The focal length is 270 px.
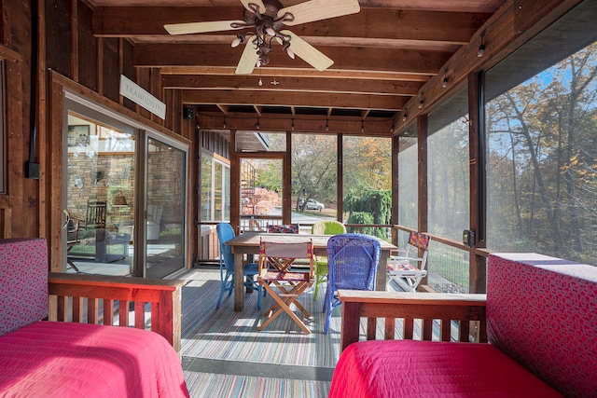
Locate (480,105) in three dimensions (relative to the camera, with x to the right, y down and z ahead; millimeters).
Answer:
(1742, -891, 2613)

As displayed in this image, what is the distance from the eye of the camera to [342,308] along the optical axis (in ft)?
4.79

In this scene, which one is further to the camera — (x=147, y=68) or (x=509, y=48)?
(x=147, y=68)

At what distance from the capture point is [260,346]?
7.75ft

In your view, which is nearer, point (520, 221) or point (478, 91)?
point (520, 221)

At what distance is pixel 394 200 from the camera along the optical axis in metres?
5.08

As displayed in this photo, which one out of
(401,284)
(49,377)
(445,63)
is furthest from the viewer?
(401,284)

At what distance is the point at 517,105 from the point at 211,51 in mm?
3181

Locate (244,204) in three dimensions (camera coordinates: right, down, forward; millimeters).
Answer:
(-1029, 107, 5250)

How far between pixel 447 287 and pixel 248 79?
3.87 metres

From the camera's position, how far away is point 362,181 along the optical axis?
17.0ft

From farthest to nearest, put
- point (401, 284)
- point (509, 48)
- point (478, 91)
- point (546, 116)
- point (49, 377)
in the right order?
point (401, 284) > point (478, 91) > point (509, 48) > point (546, 116) > point (49, 377)

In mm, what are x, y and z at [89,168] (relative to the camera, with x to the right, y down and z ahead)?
(-2116, -311, 2764)

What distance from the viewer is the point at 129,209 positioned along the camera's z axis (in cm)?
339

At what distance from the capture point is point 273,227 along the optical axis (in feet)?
13.6

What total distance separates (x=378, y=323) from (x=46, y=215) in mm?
3132

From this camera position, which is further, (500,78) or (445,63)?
(445,63)

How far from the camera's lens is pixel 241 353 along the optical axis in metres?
2.24

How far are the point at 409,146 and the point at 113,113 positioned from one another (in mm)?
4158

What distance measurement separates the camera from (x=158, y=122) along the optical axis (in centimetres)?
388

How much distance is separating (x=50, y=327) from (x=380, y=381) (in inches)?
66.3

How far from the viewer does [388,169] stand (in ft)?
17.1

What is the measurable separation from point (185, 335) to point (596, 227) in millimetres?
3131
